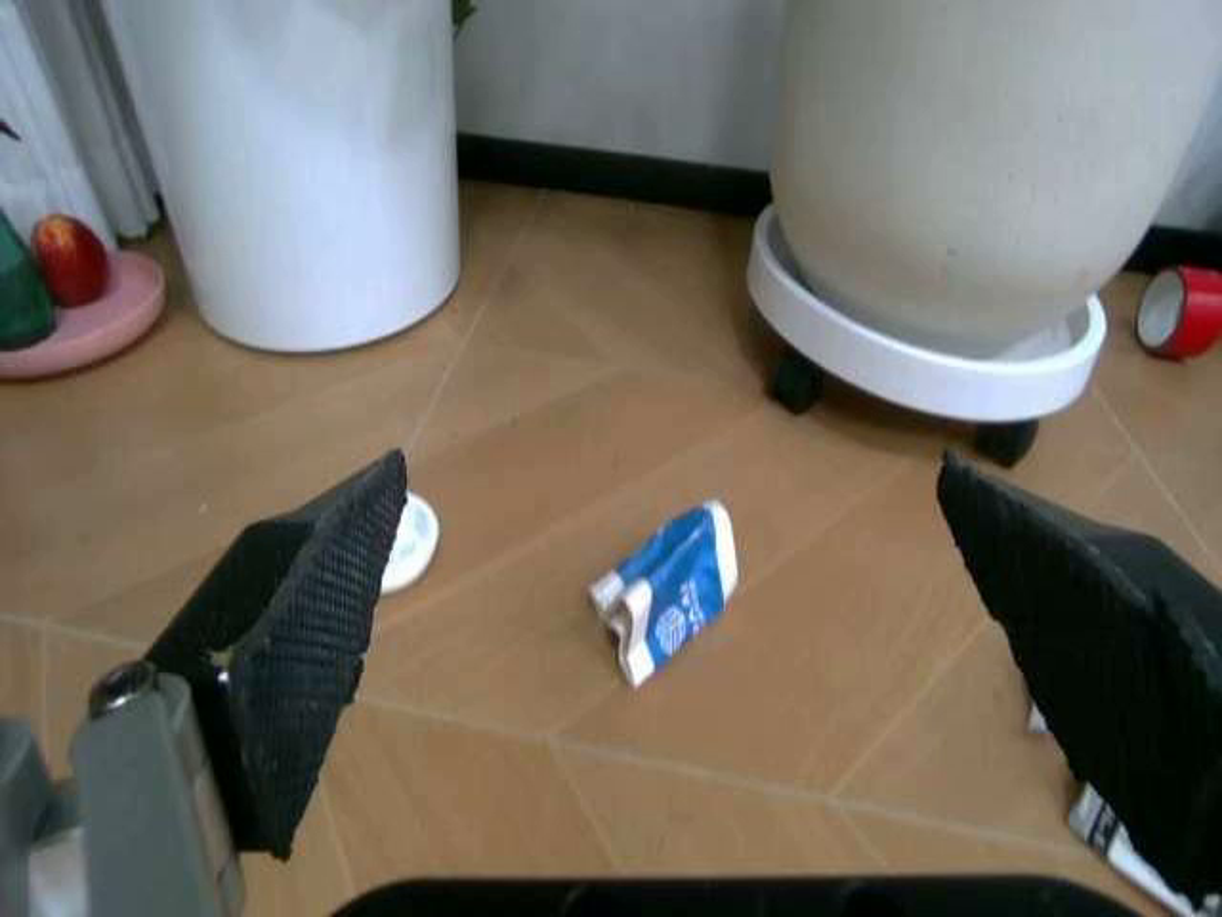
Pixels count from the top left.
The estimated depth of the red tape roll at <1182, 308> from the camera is 78 cm.
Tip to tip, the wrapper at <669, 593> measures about 12 cm.
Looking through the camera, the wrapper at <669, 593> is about 48 cm away.
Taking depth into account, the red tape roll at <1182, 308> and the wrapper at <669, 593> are 80 cm apart.
